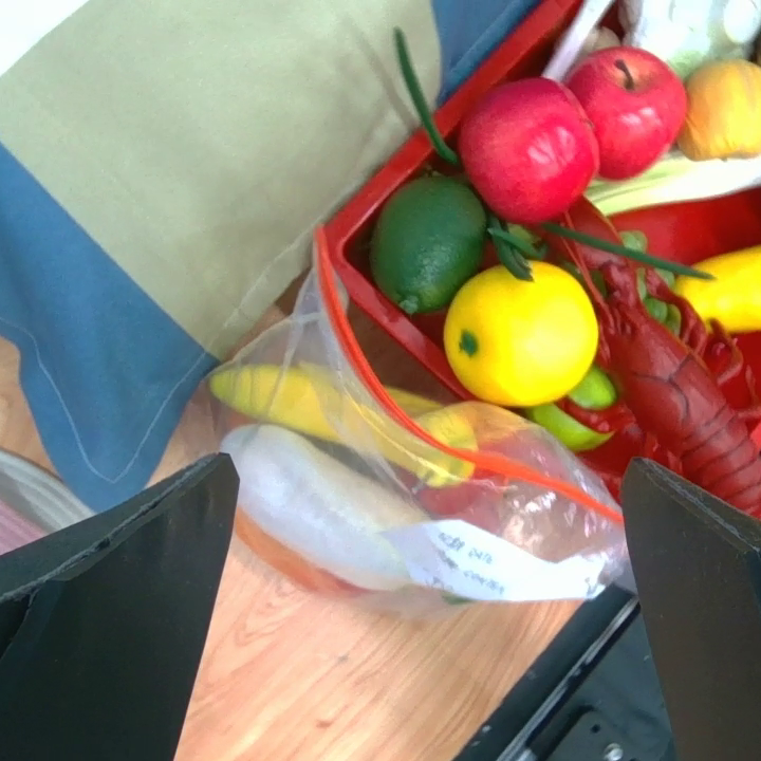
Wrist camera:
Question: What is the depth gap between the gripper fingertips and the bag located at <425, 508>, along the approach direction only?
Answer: 6 centimetres

